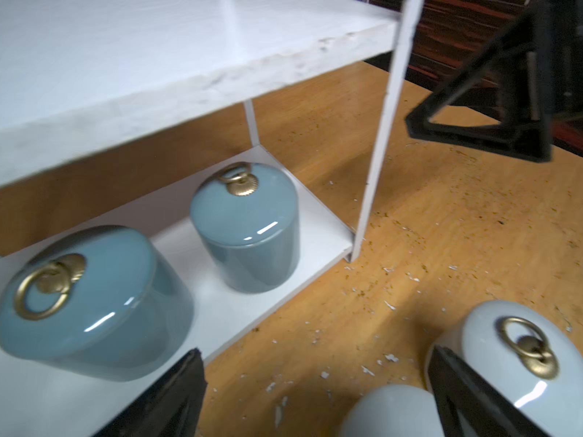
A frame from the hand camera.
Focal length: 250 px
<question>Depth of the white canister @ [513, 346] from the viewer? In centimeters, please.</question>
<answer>About 14.1 centimeters from the camera.</answer>
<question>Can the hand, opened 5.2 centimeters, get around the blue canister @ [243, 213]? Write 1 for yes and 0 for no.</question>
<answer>0</answer>
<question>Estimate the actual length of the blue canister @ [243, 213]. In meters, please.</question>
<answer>It's about 0.097 meters long.</answer>
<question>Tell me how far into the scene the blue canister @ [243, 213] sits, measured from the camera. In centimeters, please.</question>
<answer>Estimated at 15.5 centimeters.</answer>
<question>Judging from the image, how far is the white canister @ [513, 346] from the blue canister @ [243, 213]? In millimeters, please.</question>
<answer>Straight line: 175 millimeters.</answer>
